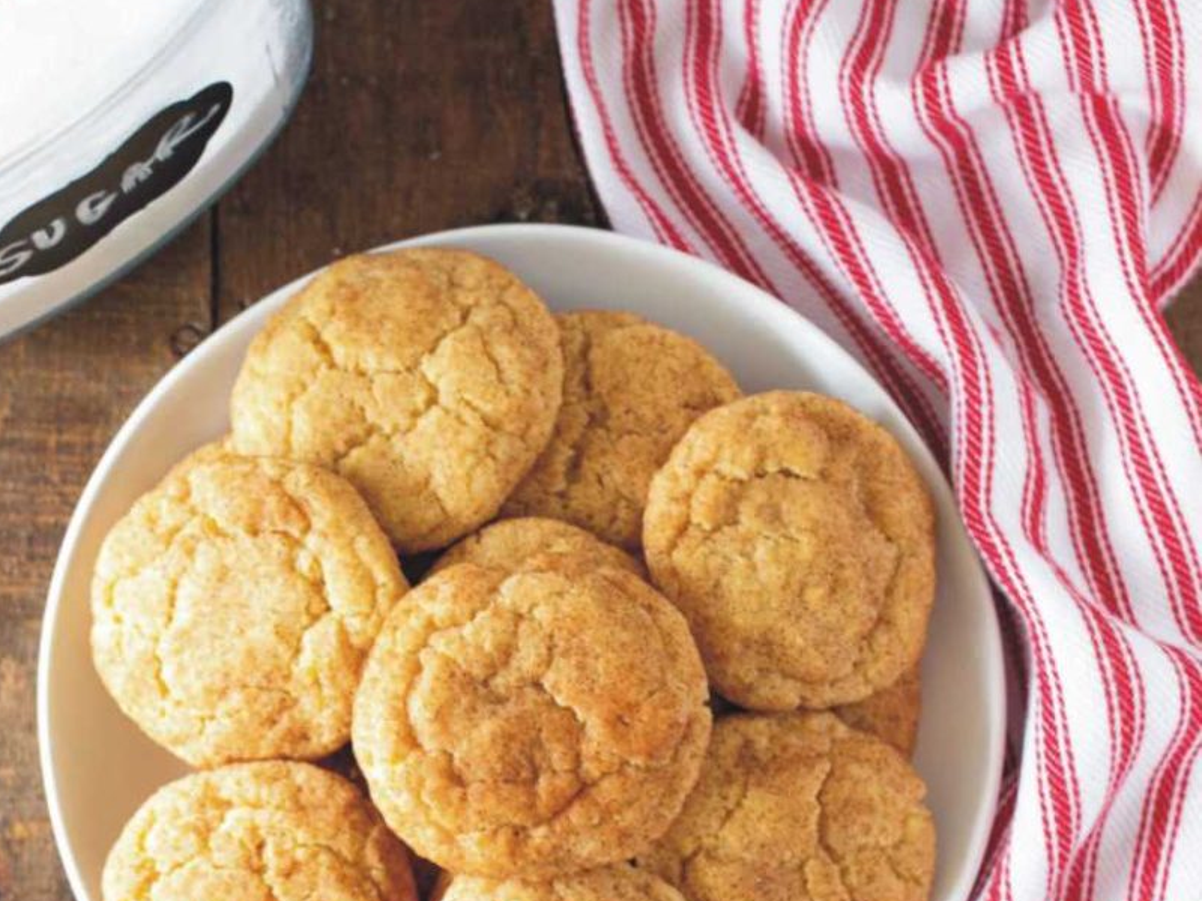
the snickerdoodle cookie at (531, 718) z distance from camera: 597 mm
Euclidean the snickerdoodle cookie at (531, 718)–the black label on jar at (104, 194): 158 mm
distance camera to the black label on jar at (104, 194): 631 mm
